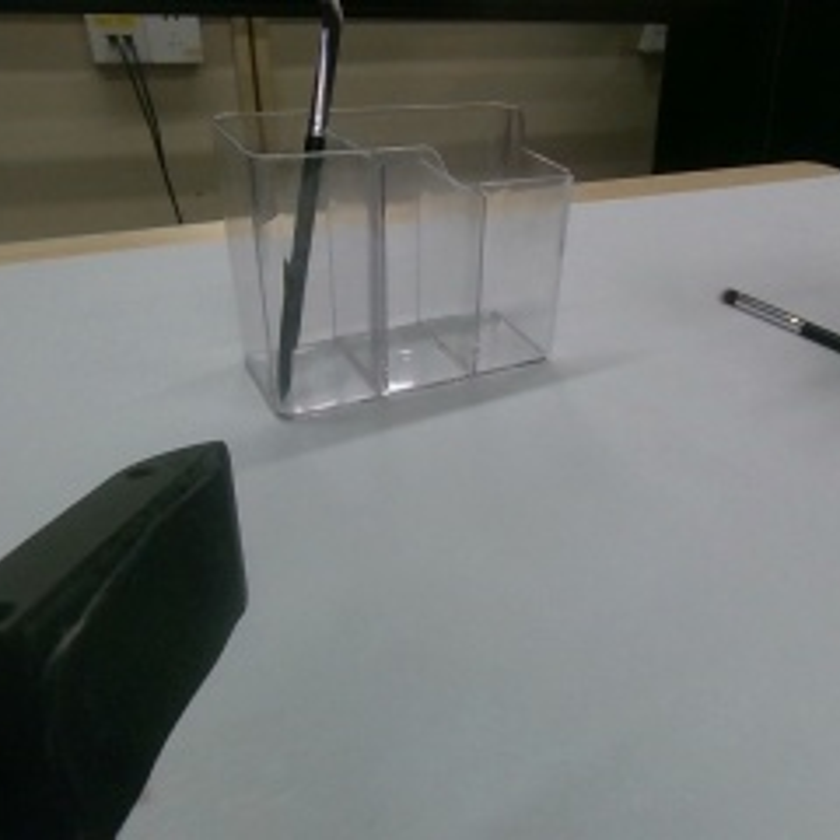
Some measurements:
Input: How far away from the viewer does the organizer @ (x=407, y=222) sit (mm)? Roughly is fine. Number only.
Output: 274
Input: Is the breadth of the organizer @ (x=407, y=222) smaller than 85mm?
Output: no
